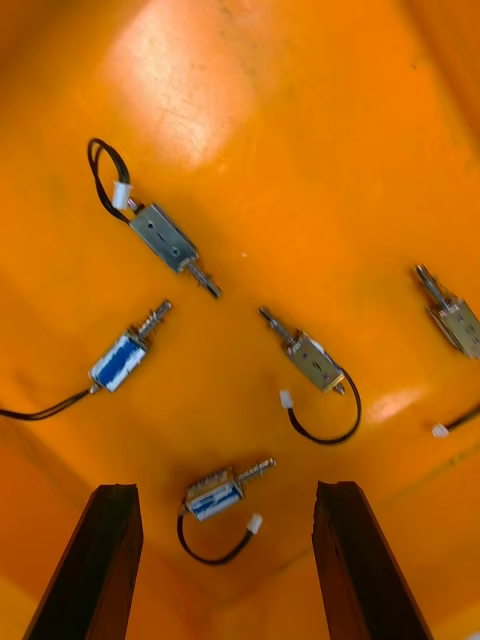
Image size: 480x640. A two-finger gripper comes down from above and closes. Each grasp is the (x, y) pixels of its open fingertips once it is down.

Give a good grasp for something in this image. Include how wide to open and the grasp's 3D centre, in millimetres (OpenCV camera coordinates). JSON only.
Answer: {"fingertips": [[272, 426], [315, 403]], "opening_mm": 27, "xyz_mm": [34, 56, 212]}

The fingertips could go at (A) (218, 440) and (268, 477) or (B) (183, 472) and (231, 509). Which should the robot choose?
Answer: B

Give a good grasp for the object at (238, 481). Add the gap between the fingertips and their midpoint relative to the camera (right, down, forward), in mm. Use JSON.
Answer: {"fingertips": [[183, 467], [240, 508]], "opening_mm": 44, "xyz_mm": [-10, 102, 223]}

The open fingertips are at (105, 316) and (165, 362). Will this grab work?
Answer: Yes

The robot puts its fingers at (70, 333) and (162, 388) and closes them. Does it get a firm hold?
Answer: Yes

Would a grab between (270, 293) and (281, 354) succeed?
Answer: No

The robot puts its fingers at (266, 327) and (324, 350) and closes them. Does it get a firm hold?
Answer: No

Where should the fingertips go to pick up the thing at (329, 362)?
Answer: [[275, 372], [329, 323]]

